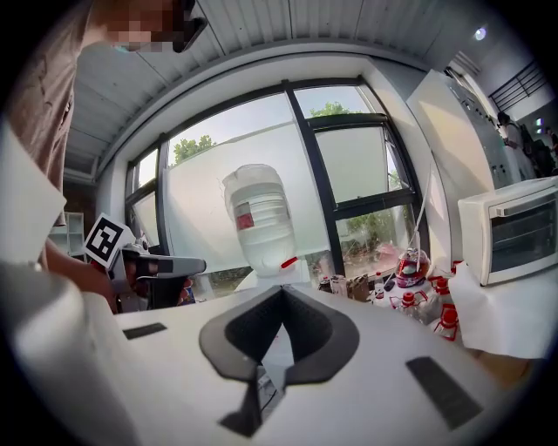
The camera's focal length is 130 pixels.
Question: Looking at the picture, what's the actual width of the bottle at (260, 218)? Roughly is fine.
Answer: 9 in, roughly.

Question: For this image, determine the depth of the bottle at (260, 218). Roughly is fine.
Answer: 19 in.

